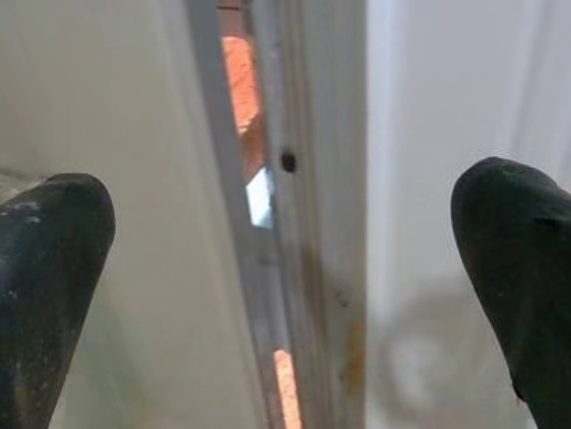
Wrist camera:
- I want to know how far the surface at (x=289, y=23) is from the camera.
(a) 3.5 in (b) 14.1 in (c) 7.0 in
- c
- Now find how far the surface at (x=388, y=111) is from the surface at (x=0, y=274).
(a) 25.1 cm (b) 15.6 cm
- b
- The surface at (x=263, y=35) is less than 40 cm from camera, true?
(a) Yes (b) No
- a
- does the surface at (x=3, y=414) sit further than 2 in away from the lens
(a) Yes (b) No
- a
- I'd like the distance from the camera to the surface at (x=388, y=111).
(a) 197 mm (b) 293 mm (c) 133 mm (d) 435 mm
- a
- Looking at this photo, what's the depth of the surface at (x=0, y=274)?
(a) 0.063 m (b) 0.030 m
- a
